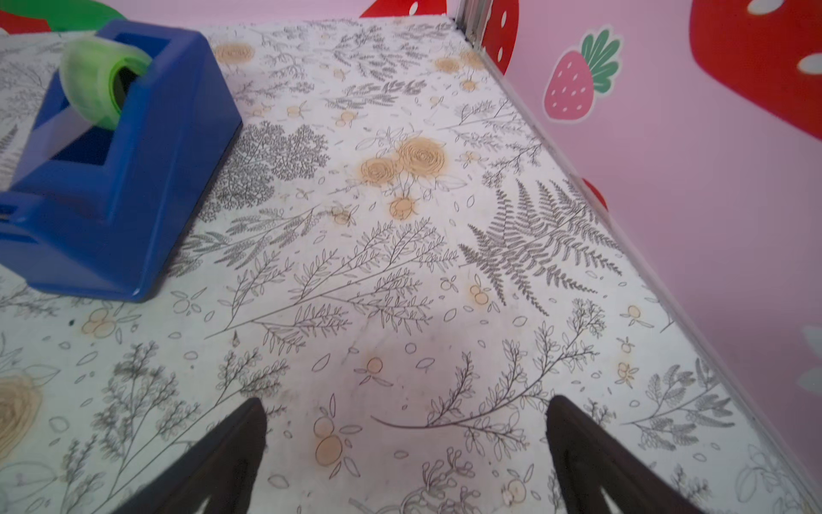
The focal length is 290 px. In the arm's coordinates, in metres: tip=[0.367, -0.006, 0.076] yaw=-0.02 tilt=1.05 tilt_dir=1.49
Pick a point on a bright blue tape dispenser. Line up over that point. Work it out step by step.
Bright blue tape dispenser: pixel (111, 168)
Where the gripper would land: (391, 428)
Error right in the picture ≈ -0.142 m
Error up in the picture ≈ 0.100 m
Picture right, in the arm's axes = (cos(yaw), sin(yaw)) = (cos(-0.02), sin(-0.02)) = (1.000, -0.020)
Picture up, in the arm's axes = (-sin(yaw), cos(yaw)) = (0.020, 1.000)
Move = error right × picture right + error up × picture up = -0.142 × (1.000, -0.020) + 0.100 × (0.020, 1.000) = (-0.140, 0.103) m
Target = tip + move = (0.367, -0.006) + (-0.140, 0.103) = (0.227, 0.097) m
Distance to move = √((-0.140)² + 0.103²) = 0.174 m
Lined up before the move (within 0.02 m)? 0.174 ≥ 0.02, so no
